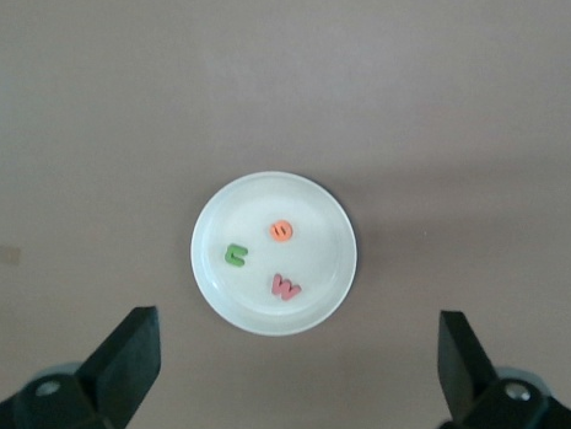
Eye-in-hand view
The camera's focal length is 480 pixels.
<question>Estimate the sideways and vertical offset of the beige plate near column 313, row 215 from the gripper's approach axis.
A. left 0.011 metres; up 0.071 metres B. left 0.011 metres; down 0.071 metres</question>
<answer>B</answer>
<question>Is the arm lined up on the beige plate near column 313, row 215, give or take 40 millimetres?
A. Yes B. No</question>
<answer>B</answer>
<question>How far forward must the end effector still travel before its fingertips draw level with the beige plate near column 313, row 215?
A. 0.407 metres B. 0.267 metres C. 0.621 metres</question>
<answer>A</answer>
